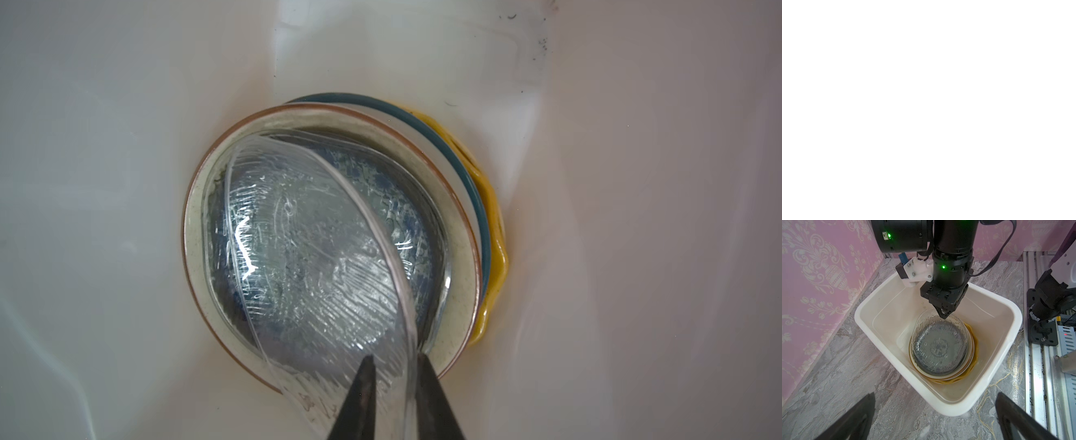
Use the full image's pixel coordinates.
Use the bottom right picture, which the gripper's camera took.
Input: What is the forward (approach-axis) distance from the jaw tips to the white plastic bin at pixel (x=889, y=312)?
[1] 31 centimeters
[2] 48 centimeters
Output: [1] 31 centimeters
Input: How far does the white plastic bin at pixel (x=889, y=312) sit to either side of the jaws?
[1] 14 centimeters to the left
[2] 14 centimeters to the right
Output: [1] 14 centimeters to the left
